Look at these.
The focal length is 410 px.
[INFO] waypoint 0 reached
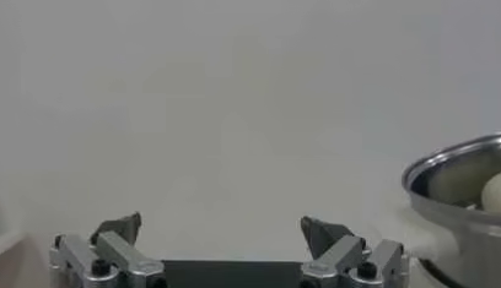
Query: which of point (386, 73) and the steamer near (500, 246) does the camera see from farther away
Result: point (386, 73)
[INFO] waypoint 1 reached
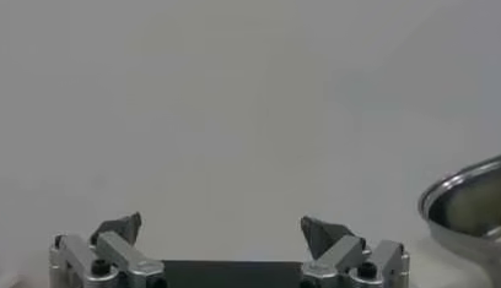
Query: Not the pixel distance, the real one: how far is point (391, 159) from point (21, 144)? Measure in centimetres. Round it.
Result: 61
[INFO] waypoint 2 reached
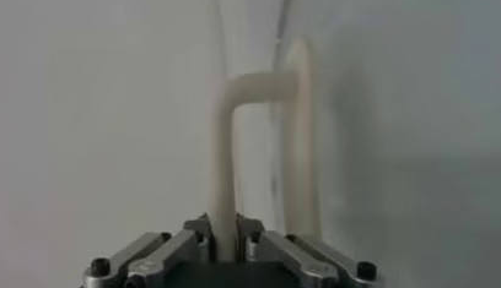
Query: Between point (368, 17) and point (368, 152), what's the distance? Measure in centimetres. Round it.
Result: 7
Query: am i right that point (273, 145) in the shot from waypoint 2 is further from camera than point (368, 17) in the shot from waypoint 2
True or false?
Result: true
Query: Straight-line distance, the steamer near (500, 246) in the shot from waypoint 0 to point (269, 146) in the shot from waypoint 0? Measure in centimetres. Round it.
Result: 42
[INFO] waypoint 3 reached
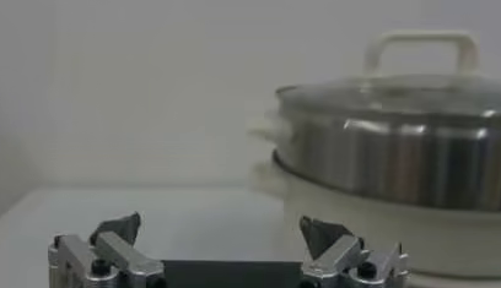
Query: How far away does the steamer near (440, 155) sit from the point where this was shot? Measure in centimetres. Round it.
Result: 32
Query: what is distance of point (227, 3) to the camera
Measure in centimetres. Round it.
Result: 70
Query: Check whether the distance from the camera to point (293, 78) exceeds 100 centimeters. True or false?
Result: false
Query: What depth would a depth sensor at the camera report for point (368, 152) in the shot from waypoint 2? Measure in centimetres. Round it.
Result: 23
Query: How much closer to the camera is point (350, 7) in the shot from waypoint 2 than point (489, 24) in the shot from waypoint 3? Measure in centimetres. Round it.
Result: 53
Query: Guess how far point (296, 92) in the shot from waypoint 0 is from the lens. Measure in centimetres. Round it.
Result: 67
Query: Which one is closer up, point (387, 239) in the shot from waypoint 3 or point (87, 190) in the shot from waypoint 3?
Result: point (387, 239) in the shot from waypoint 3
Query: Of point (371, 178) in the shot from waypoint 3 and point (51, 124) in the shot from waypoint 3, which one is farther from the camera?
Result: point (51, 124) in the shot from waypoint 3
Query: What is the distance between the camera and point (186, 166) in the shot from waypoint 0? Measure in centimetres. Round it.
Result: 69
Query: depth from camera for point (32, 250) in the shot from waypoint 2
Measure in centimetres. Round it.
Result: 48
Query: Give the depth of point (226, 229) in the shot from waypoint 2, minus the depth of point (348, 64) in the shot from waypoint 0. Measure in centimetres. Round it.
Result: -45
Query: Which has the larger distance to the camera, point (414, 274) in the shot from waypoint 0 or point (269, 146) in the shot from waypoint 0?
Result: point (269, 146) in the shot from waypoint 0
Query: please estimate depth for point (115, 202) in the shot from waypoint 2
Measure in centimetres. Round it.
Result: 50
